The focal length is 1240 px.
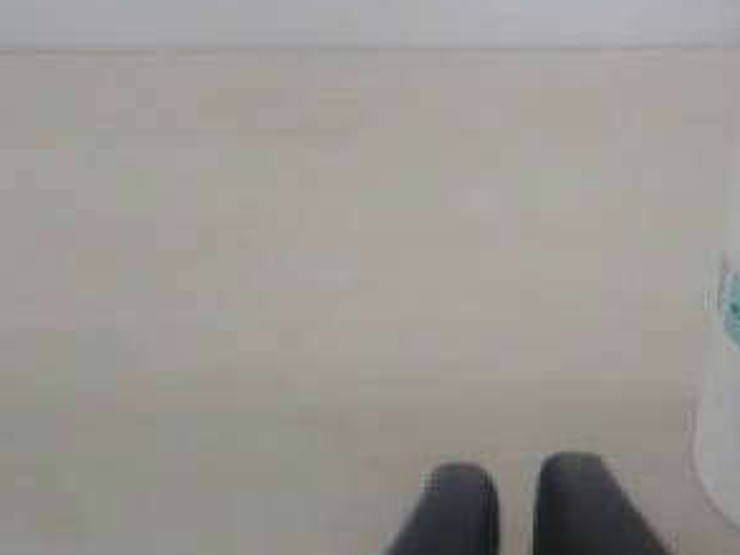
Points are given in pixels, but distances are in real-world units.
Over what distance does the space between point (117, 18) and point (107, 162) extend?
0.130m

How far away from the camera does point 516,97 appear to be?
2.056 ft

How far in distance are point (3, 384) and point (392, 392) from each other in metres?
0.131

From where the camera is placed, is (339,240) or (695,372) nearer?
(695,372)

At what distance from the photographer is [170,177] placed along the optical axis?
56.3 centimetres

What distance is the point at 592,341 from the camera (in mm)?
446

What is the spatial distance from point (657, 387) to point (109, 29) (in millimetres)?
385

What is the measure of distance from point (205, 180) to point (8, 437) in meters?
0.176

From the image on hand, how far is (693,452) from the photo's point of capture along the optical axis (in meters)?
0.385

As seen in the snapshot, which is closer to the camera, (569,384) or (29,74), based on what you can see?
(569,384)

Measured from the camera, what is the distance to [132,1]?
0.669 meters

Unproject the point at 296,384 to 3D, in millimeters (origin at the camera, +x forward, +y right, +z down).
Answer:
(434, -25, 37)

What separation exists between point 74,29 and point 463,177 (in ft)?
0.807

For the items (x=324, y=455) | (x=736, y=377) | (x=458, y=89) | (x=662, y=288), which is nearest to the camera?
(x=736, y=377)

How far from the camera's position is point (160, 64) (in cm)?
67.2

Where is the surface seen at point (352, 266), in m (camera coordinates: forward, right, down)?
(0.495, -0.007, -0.005)

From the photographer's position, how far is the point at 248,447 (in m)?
0.407

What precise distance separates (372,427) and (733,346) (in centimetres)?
12.6

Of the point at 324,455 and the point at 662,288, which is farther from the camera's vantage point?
the point at 662,288

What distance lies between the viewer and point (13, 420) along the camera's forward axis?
16.75 inches

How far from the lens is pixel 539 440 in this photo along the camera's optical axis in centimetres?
40.2

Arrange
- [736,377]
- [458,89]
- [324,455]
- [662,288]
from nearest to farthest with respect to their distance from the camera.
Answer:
[736,377], [324,455], [662,288], [458,89]

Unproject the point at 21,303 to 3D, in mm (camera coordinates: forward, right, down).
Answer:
(483, -128, 10)
